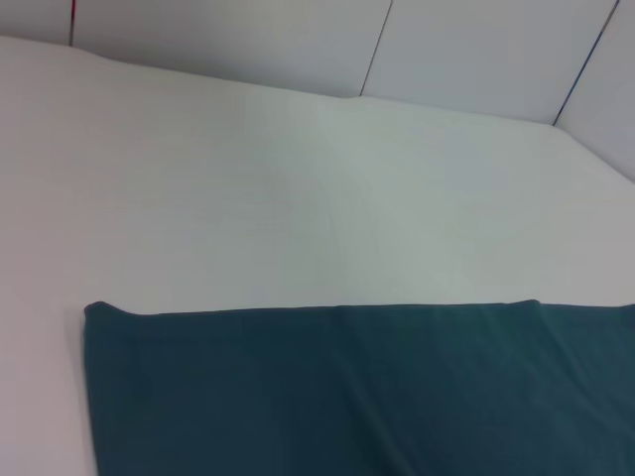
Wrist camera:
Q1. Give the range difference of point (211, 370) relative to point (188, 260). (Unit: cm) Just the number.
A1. -8.6

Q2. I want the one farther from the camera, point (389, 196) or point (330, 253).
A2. point (389, 196)

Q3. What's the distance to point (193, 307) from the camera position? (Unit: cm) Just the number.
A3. 41.6

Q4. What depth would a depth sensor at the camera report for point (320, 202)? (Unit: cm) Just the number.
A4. 59.0

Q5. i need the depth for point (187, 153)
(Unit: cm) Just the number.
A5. 59.5

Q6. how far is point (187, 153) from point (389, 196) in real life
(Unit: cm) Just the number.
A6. 21.4

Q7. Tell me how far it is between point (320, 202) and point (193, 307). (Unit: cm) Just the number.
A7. 21.3

